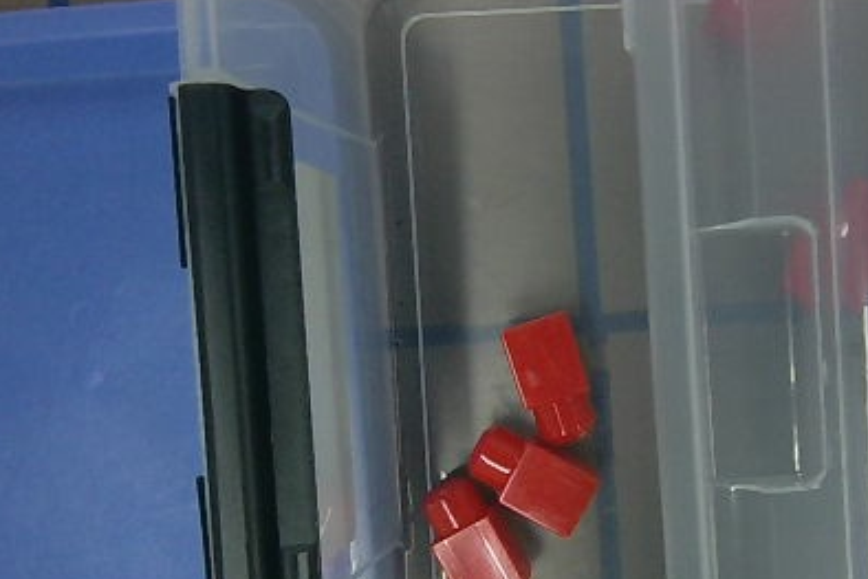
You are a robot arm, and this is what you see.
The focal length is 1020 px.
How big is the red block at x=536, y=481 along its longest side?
2.3 inches.
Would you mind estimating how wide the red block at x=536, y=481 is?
1.2 inches.
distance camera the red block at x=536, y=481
18.0 inches.
